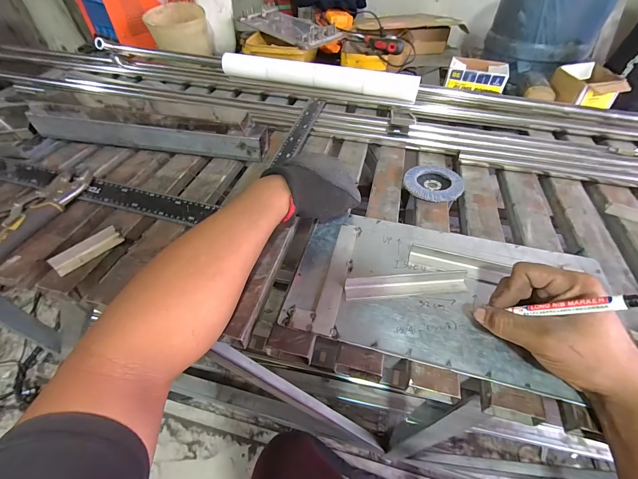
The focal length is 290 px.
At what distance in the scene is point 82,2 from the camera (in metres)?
0.85

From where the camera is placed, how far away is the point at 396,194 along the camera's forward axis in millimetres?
482

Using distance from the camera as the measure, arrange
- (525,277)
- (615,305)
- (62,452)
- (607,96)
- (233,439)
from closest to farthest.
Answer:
(62,452) < (615,305) < (525,277) < (607,96) < (233,439)

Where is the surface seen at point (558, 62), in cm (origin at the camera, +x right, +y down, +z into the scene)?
(62.7, -46.3, 77.2)

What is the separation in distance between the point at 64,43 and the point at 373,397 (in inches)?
70.12

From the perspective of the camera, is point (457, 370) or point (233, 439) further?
point (233, 439)

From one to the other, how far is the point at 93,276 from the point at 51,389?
0.580 ft

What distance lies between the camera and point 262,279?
0.37m

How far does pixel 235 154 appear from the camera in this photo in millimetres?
529

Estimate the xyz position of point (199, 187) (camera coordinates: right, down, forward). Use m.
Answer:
(-0.203, -0.088, 0.490)

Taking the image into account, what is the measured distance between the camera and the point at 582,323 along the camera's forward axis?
25.2 cm

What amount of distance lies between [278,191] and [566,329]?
0.31 metres

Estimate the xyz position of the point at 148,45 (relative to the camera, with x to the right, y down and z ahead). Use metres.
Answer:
(-0.521, -0.592, 0.891)

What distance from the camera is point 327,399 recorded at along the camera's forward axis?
1.04m

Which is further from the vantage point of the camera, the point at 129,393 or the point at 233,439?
the point at 233,439

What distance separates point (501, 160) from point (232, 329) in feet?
1.89

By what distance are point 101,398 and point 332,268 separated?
0.846ft

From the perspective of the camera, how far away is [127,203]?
1.466 ft

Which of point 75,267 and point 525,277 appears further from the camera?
point 75,267

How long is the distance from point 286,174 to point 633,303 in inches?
13.00

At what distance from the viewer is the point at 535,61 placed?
2.560ft

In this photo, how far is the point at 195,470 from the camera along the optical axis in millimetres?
902

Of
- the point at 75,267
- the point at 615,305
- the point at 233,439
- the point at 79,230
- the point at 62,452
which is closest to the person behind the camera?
the point at 62,452
